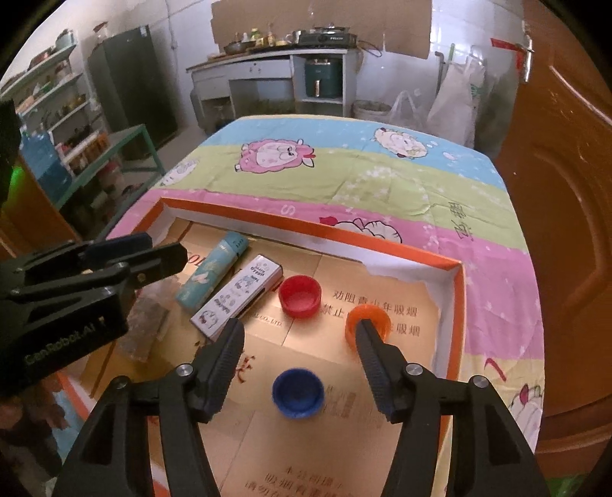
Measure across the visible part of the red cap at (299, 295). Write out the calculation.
Real size ~ 3.2 cm
Endpoints: (299, 275), (299, 319)
Size in pixels = 319 - 275 = 44 px
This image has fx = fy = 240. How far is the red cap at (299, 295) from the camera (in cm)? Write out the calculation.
Depth = focal length * real size / size in pixels = 240 * 3.2 / 44 = 17.5 cm
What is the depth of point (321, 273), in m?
0.186
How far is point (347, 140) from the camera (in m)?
0.326
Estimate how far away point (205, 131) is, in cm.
181.9
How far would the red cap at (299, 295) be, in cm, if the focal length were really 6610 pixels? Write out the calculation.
Depth = focal length * real size / size in pixels = 6610 * 3.2 / 44 = 480.7 cm
